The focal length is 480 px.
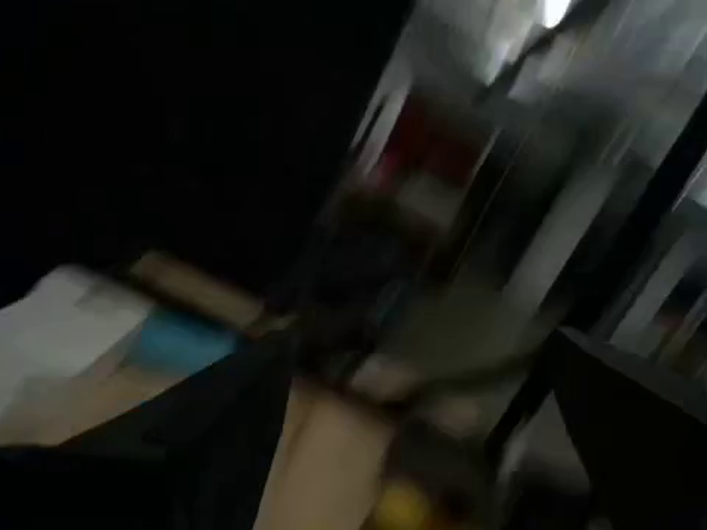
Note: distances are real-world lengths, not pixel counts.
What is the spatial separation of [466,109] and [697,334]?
2.363 meters

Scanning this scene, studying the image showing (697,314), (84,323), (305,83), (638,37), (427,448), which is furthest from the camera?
(697,314)

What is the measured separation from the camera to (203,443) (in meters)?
0.066

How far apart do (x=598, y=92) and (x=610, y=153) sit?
1.447 ft

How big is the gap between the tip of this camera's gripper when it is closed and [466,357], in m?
3.633

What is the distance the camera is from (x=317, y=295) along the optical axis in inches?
26.77

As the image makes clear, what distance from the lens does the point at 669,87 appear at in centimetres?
299.7

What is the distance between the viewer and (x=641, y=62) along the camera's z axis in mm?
2970

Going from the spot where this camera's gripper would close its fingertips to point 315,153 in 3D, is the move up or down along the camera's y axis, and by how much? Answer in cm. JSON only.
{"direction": "up", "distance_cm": 36.7}

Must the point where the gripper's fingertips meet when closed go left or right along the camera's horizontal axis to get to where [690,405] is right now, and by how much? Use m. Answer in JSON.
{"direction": "right", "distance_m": 0.032}

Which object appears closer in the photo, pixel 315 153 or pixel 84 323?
pixel 84 323

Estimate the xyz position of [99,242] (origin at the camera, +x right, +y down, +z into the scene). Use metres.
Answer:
(-0.790, -0.071, 1.526)

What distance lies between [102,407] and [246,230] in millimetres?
993

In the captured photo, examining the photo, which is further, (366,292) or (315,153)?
(315,153)

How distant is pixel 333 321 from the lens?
0.652 m

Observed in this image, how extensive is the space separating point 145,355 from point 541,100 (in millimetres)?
3236

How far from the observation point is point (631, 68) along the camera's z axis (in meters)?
2.993

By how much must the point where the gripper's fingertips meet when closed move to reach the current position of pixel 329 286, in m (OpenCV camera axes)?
(-0.050, 0.010, 0.572)

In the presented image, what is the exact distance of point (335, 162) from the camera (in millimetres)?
1523

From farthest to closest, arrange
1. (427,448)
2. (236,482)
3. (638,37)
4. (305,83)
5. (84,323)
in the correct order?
(638,37) > (305,83) > (427,448) > (84,323) > (236,482)

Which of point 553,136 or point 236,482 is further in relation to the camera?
point 553,136

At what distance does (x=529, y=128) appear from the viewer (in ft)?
10.750

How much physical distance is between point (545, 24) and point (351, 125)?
2.178m

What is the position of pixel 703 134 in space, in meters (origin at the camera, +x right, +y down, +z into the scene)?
(0.517, -0.193, 0.672)

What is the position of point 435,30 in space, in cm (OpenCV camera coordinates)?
(52.4, -150.1, 302.0)

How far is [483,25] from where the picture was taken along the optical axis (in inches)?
118.88

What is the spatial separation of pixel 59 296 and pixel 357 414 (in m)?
0.487
